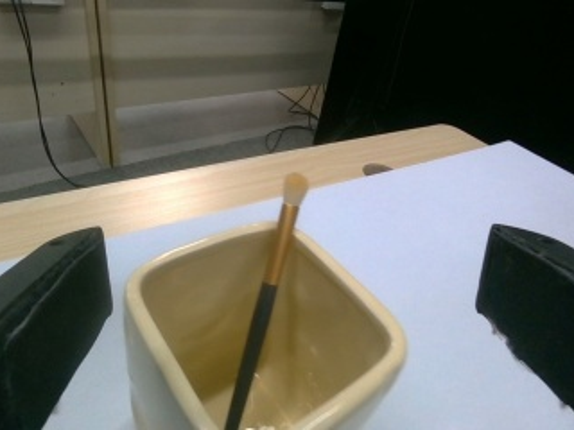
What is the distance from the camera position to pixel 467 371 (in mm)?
270

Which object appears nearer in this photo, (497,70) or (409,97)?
(497,70)

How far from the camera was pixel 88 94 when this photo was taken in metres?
1.228

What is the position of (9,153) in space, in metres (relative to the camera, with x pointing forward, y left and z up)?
(1.270, 0.963, 0.215)

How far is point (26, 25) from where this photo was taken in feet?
3.224

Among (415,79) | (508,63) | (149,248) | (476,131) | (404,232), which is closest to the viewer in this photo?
(149,248)

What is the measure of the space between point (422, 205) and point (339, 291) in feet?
0.961

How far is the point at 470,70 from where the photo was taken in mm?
1178

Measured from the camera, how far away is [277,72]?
66.46 inches

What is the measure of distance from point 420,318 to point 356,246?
0.080 meters

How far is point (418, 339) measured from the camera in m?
0.282

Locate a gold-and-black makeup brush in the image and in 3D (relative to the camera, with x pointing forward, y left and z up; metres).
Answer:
[269, 289], at (0.168, 0.008, -0.032)

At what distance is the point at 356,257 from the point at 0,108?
1.226m

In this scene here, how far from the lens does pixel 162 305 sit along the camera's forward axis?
15.5 cm

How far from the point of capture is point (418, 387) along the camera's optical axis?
9.94 inches

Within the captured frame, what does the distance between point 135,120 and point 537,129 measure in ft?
4.233

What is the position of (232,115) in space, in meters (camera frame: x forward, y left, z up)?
(1.768, 0.253, 0.456)
